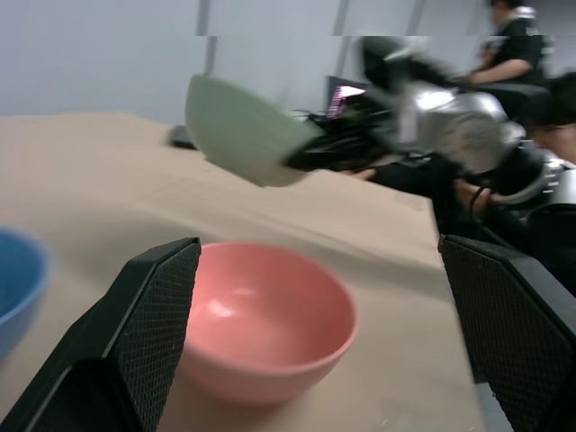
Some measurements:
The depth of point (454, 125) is 12.3in.
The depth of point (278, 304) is 11.1in.
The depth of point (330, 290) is 10.3in.
